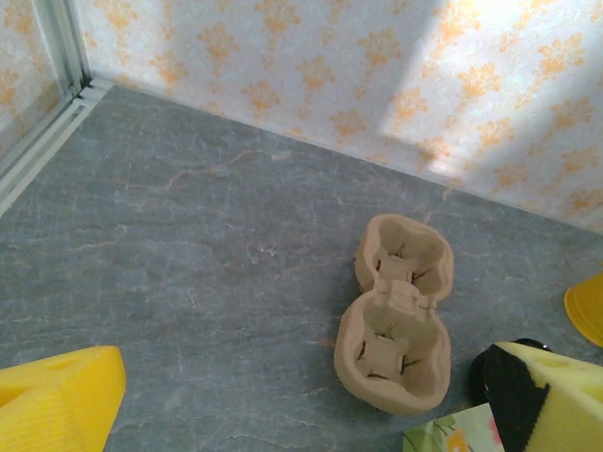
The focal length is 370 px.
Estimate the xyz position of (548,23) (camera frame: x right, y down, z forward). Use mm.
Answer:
(298, -241, 435)

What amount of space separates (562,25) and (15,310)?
0.670 metres

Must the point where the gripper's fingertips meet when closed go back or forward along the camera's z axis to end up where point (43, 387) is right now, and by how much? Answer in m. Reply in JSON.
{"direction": "back", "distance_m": 0.023}

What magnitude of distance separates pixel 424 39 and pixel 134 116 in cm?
41.1

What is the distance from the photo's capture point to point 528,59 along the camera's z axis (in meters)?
0.469

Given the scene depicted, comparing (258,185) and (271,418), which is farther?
(258,185)

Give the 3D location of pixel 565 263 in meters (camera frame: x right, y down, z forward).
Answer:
(0.420, 0.057, 0.573)

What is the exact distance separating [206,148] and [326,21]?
0.233m

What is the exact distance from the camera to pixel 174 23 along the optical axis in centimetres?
50.3

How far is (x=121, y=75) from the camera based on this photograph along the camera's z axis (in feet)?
1.891

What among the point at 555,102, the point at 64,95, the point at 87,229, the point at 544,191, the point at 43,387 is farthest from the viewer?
the point at 544,191

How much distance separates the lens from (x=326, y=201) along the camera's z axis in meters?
0.527

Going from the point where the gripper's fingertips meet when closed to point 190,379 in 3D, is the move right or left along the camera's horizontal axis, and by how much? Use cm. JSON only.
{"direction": "left", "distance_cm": 10.3}

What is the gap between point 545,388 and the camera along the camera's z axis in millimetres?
71

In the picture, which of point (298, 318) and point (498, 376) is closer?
point (498, 376)

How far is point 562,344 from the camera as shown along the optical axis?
1.578 feet

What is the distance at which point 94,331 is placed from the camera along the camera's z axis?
0.357 metres

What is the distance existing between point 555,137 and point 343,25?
0.355 meters

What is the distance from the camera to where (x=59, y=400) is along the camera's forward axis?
0.073 meters

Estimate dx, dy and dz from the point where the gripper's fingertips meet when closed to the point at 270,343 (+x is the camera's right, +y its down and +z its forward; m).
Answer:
(-0.029, 0.088, 0.298)

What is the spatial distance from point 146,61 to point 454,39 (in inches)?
17.13

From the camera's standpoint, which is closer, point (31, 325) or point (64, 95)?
point (31, 325)

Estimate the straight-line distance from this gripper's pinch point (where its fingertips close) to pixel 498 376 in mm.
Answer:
47

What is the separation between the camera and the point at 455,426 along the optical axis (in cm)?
29.2

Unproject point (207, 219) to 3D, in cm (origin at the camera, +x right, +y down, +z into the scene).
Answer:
(-11.1, -0.9, 46.1)

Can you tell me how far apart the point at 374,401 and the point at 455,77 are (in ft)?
1.394

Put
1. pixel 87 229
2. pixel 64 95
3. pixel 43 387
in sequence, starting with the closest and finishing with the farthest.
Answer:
pixel 43 387, pixel 87 229, pixel 64 95
